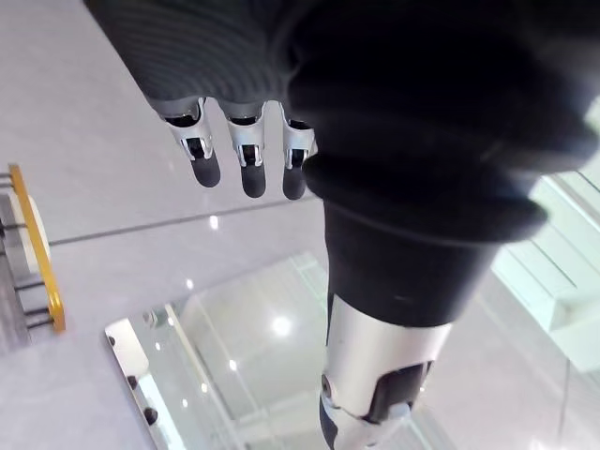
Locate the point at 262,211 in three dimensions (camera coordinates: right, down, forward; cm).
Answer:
(-13.2, -6.0, 82.1)

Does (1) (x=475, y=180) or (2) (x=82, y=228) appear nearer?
(1) (x=475, y=180)

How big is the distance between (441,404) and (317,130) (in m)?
0.880

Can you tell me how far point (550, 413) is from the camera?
0.908m

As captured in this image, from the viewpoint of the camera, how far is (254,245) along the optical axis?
0.735 meters

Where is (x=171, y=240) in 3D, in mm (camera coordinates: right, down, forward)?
(-305, 19, 631)

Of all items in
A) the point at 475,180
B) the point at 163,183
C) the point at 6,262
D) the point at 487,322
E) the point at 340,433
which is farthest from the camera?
the point at 487,322

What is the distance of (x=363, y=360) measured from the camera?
10.9cm

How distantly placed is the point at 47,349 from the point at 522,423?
1.179 m

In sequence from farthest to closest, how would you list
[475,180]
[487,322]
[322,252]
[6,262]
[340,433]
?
1. [487,322]
2. [322,252]
3. [6,262]
4. [340,433]
5. [475,180]

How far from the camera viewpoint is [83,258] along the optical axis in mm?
523

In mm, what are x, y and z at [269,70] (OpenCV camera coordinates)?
(-9, -37, 65)

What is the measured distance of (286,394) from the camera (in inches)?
21.55

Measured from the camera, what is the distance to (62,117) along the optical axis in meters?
0.687

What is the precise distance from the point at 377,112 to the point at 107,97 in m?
1.017

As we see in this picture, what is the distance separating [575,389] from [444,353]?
71.2cm

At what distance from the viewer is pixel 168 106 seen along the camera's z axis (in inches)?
3.78

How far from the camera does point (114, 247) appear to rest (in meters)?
0.564

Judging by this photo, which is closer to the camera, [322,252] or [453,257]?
[453,257]

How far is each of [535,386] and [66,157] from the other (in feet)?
5.043

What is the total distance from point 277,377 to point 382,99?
59.8 centimetres

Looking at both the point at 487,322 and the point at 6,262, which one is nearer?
the point at 6,262

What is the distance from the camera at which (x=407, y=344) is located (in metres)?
0.097
